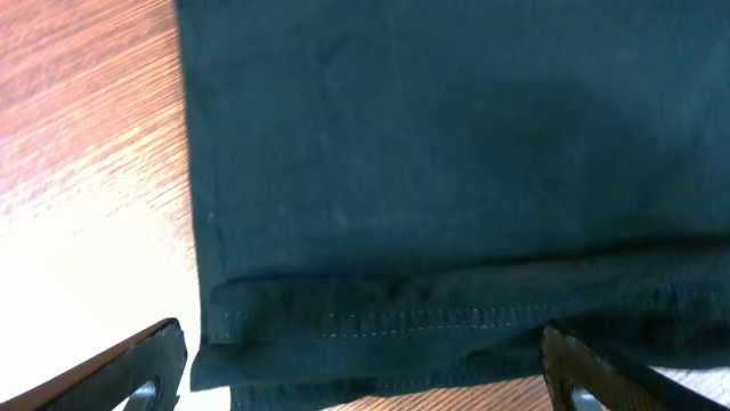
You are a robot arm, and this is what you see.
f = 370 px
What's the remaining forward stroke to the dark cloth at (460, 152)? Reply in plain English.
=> 0.089 metres ahead.
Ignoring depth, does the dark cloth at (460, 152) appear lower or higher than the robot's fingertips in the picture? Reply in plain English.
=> In the picture, the dark cloth at (460, 152) appears higher than the robot's fingertips.
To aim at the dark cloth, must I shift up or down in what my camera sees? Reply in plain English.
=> In the picture, up.
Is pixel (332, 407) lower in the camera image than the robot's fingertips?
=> Yes.
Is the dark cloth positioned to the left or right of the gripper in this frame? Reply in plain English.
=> I'd say right.
